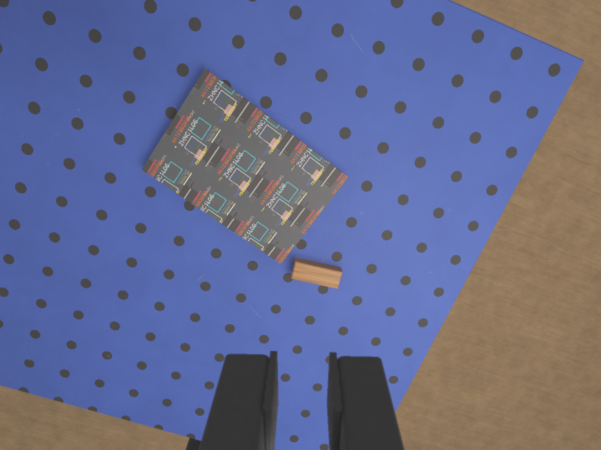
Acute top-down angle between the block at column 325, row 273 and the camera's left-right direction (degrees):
13
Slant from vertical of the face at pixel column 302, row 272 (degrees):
90
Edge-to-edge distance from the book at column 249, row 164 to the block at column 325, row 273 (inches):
0.4
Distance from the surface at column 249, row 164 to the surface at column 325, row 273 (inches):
6.0
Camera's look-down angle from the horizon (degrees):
74
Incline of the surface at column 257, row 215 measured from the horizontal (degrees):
0
